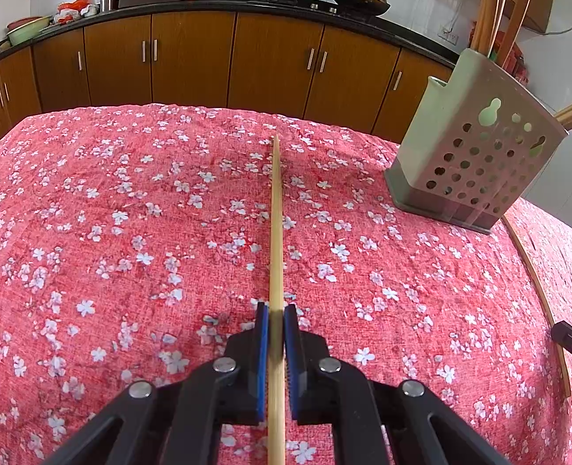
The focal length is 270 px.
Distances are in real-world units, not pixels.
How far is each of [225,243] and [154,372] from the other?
0.276ft

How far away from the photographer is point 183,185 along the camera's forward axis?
0.184 m

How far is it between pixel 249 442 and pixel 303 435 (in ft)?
0.080

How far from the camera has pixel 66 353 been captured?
9.0 cm

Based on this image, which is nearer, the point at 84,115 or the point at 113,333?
the point at 113,333

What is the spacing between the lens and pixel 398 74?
1110 mm

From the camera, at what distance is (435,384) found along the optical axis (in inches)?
4.67

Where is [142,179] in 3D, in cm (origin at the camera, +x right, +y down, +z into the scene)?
(-10.8, -4.2, 18.2)

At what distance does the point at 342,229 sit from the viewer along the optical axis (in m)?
0.186

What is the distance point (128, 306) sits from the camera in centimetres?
11.7

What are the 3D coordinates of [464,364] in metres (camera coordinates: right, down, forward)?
(0.114, 0.080, 0.128)

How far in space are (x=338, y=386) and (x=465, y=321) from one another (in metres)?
0.140

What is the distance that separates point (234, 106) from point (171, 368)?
1.335 m

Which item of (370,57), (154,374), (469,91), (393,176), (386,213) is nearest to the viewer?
(154,374)

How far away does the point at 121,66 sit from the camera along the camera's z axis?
959mm

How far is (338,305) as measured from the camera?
0.144 meters

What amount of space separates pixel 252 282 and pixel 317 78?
1.270 meters

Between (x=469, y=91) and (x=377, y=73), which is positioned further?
(x=377, y=73)

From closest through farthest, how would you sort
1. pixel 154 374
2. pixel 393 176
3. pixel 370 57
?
1. pixel 154 374
2. pixel 393 176
3. pixel 370 57

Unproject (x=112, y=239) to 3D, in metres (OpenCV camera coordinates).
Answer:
(-0.105, 0.003, 0.141)

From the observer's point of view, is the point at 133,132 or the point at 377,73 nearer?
the point at 133,132

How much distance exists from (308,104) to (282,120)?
3.616ft

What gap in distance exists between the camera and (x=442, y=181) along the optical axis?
0.638 feet
